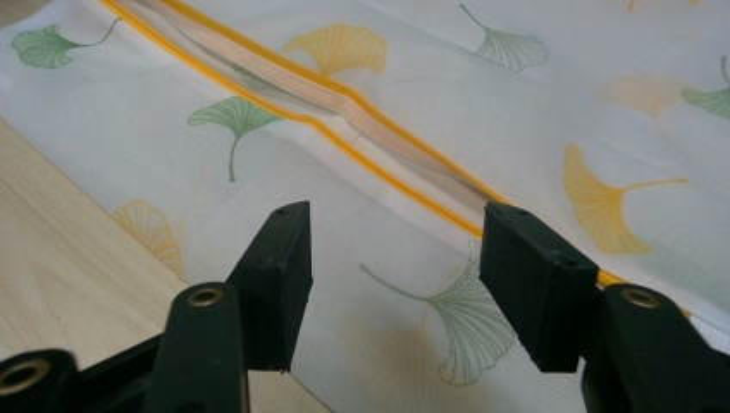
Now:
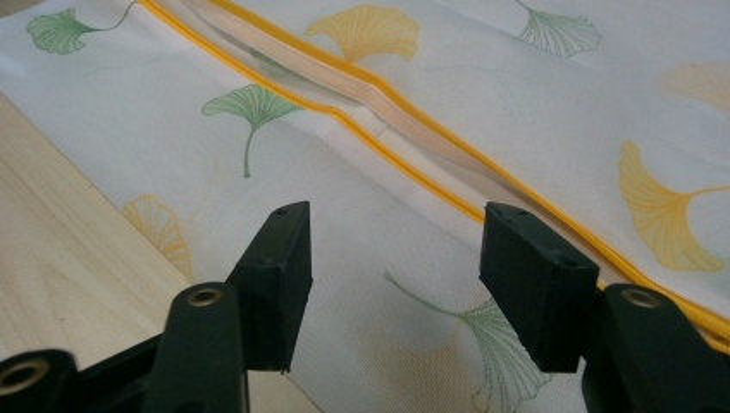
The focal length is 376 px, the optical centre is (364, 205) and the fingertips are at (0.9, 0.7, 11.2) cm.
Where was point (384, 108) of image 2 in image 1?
[358, 117]
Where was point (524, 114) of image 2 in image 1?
[481, 121]
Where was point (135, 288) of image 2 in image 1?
[128, 286]
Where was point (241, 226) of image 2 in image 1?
[229, 226]
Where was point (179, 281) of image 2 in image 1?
[171, 278]
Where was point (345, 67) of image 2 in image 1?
[320, 80]
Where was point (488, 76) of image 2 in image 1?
[449, 88]
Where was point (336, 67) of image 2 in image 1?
[312, 80]
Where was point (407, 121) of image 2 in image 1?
[378, 128]
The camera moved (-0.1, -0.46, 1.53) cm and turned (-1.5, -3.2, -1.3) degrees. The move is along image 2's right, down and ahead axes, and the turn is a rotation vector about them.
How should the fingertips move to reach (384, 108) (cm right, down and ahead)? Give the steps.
In image 1: (358, 117)
Lens distortion: small
With the camera's turn undone = (358, 117) rotated by (1.5, 3.2, 1.3) degrees = (381, 107)
Parallax in x = 381 - 384 = -3 px, too small to triangulate
Depth by eye ≈ 16.7 cm
Right of the camera = (x - centre x) · depth / focal length = (384 - 364) · 16.7 / 376 = 0.9 cm
Down from the camera = (y - centre y) · depth / focal length = (108 - 205) · 16.7 / 376 = -4.3 cm
From the fingertips = (right, down, depth) - fingertips = (0.9, -4.3, 16.7) - (0.9, 0.7, 11.2) = (0.0, -5.0, 5.5) cm
Between the fingers? no
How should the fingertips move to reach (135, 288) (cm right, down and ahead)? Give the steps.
In image 1: (128, 286)
Lens distortion: small
With the camera's turn undone = (128, 286) rotated by (1.5, 3.2, 1.3) degrees = (156, 268)
Parallax in x = 156 - 135 = 21 px
Pixels from centre = 156 - 364 = -208 px
Depth = (focal length · move right - pixels from centre · move ahead) / parallax = (376 · (-0.1) - (-208) · 1.53) / 21 = (-37.6 - (-318.24)) / 21 = 280.64 / 21 = 13.4 cm
Right of the camera = (x - centre x) · depth / focal length = (135 - 364) · 13.4 / 376 = -8.2 cm
Down from the camera = (y - centre y) · depth / focal length = (288 - 205) · 13.4 / 376 = 3.0 cm
From the fingertips = (right, down, depth) - fingertips = (-8.2, 3.0, 13.4) - (0.9, 0.7, 11.2) = (-9.1, 2.3, 2.2) cm
Between the fingers? no
